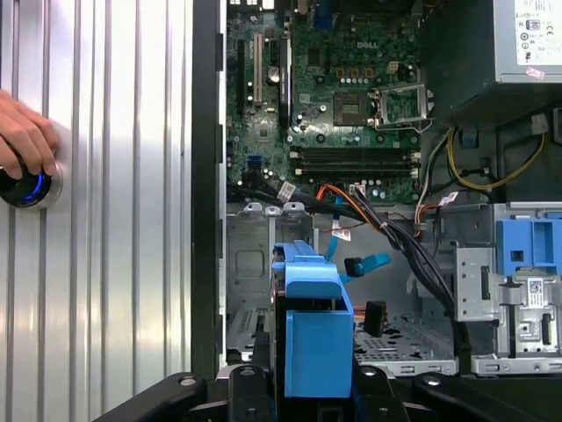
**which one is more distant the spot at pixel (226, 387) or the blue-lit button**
the blue-lit button

